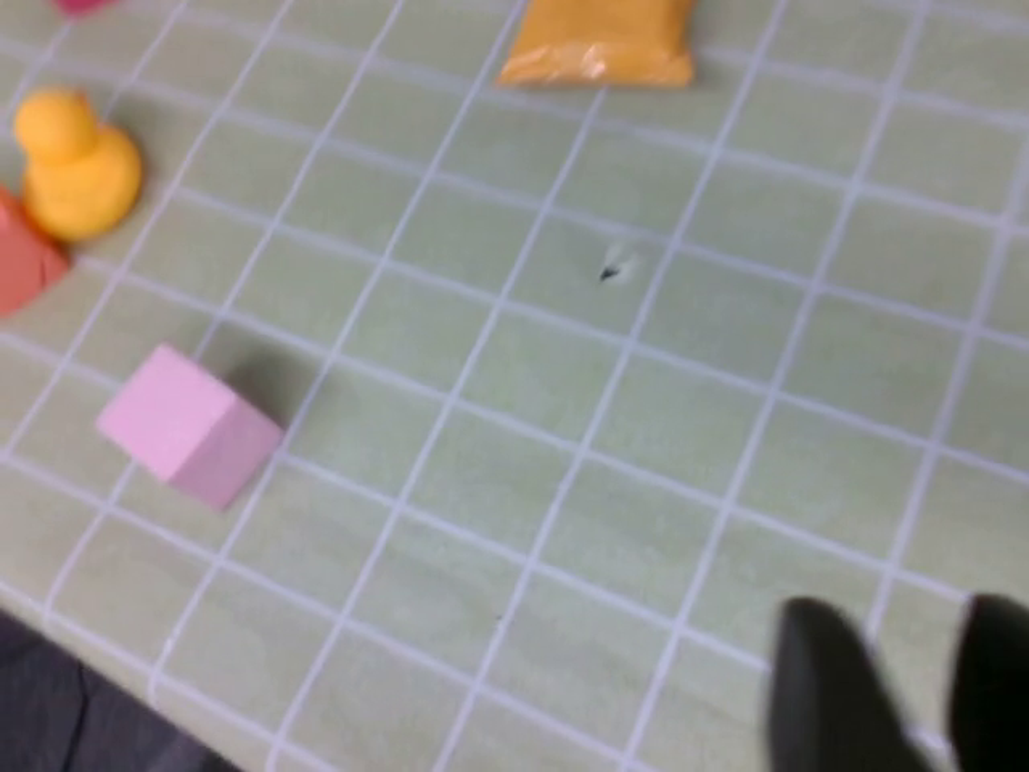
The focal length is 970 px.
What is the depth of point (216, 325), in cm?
35.8
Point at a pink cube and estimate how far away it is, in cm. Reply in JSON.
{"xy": [177, 418], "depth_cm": 30.5}
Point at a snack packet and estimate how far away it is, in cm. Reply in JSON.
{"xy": [573, 41], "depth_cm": 35.2}
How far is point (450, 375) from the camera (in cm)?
33.4
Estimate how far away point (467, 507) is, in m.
0.315
